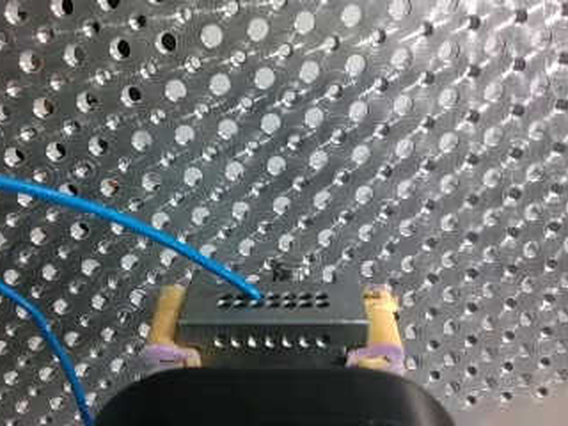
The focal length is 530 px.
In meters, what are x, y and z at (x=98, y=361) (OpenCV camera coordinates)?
(-0.099, 0.079, 0.281)

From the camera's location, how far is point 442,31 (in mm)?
242

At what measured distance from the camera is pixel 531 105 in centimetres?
25.7

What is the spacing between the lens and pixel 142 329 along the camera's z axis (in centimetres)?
28.1

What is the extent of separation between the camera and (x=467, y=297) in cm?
28.9

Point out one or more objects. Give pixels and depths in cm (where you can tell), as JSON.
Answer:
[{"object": "perforated table", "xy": [441, 134], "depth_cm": 25.7}, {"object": "connector", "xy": [272, 322]}, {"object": "blue cable", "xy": [68, 199]}]

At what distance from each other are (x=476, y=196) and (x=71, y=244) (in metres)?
0.202

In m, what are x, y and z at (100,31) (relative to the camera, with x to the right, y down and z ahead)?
(-0.081, -0.080, 0.236)

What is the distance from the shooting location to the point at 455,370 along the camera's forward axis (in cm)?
30.3

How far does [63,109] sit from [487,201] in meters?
0.209

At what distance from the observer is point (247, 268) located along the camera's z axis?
10.93 inches

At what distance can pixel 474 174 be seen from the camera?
26.6 centimetres

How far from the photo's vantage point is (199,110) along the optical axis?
24.9 cm

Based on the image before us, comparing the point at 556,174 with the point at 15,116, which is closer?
the point at 15,116

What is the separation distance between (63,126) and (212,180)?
73 mm

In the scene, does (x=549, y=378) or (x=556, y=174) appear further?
(x=549, y=378)

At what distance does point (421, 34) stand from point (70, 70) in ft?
0.517

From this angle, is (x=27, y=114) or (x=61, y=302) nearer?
(x=27, y=114)
